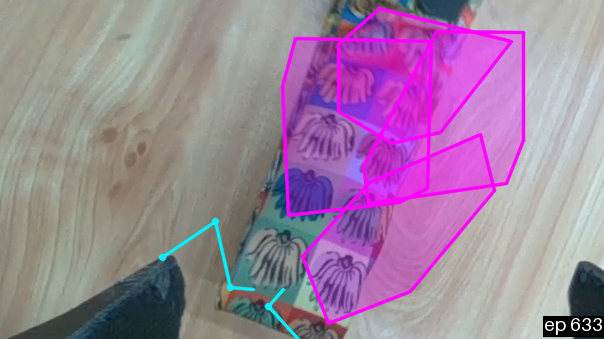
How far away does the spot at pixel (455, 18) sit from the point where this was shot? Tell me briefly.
Roughly 24.5 centimeters.
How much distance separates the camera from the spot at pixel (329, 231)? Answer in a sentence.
That's 23.9 centimeters.
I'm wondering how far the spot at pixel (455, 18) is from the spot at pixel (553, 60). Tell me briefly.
Estimated: 5.3 centimeters.
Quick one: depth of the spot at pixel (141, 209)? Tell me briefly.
25.7 centimeters or so.
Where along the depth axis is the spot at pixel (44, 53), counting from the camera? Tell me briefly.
About 25.6 centimeters.
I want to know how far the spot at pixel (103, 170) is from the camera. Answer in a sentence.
The depth is 25.6 centimeters.
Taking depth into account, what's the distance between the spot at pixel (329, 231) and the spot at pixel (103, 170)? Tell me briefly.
8.1 centimeters
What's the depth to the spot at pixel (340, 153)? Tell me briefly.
Maybe 24.2 centimeters.
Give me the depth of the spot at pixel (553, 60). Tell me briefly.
27.3 centimeters.
